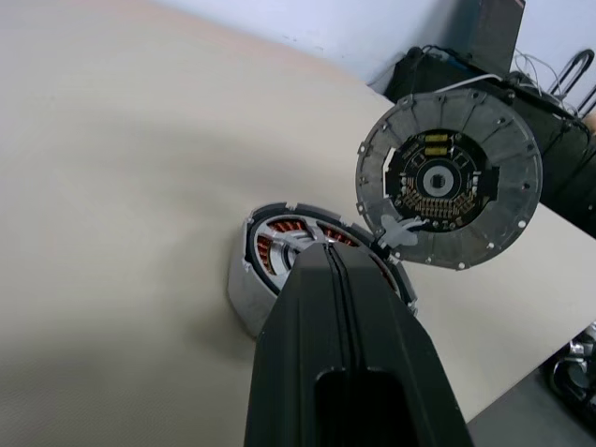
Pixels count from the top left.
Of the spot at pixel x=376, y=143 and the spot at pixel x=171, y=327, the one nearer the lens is the spot at pixel x=171, y=327.
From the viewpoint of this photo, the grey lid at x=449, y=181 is 16 cm away.
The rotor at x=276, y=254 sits 16 cm from the camera.
